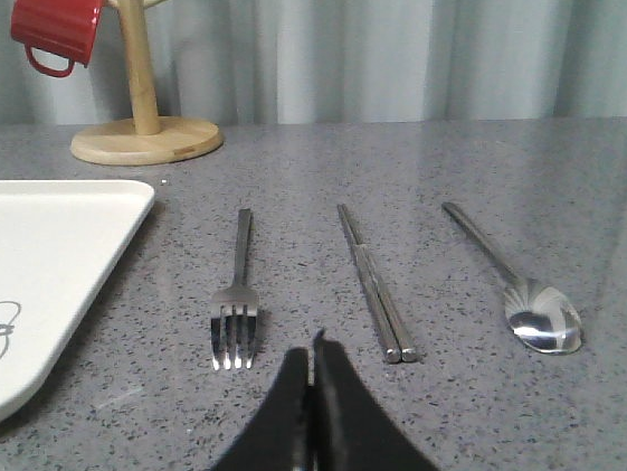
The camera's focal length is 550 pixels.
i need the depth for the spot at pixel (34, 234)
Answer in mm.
375
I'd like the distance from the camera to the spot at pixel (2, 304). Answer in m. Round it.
0.30
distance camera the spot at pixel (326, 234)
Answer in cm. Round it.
38
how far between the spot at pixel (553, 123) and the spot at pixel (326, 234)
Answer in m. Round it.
0.40
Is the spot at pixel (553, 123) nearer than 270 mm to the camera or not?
No
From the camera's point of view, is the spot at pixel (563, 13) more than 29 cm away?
Yes
